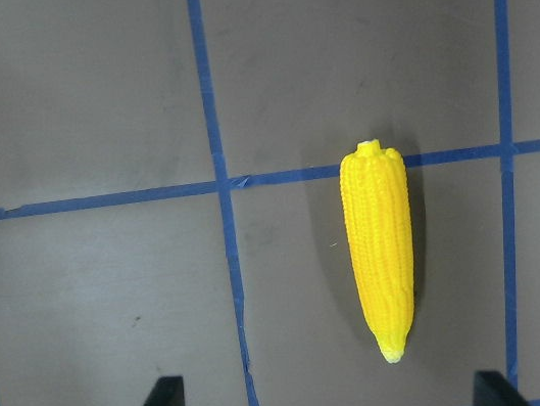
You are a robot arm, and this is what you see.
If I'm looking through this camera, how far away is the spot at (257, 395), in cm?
~43.8 centimeters
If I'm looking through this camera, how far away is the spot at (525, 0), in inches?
~14.2 inches
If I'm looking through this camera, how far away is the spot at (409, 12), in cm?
~36.6 centimeters
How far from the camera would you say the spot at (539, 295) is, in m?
~0.405 meters
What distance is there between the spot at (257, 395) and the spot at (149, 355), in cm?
~10.6 centimeters
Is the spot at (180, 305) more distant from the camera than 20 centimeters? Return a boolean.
true
